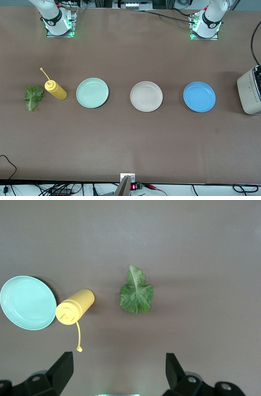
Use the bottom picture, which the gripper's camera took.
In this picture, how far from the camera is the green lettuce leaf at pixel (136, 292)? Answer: ~0.533 m
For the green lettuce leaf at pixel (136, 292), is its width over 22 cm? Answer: nope
